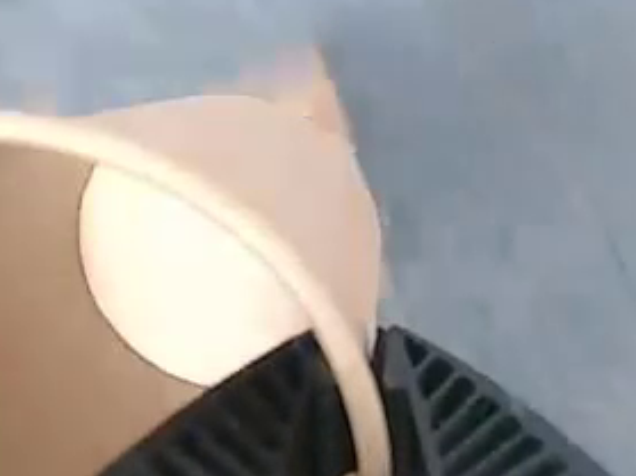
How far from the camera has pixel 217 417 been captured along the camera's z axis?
0.113 metres

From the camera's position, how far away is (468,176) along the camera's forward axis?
0.356 meters

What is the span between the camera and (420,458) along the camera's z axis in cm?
11.1

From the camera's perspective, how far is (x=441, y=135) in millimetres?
360

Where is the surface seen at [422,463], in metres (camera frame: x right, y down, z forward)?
(0.011, 0.024, 0.109)

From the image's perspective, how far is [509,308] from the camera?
0.345 metres

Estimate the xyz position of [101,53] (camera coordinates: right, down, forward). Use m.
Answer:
(-0.073, -0.063, 0.360)

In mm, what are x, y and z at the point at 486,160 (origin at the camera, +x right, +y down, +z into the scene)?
(59, -27, 358)

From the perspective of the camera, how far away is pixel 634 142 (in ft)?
1.188

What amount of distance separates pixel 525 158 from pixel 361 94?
6.3 centimetres

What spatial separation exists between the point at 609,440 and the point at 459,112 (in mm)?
124

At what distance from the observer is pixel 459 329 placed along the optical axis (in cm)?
34.3

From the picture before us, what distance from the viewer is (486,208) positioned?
0.354 m

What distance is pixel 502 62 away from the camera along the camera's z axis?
36.8 cm

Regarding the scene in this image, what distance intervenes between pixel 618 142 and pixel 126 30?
0.178 m
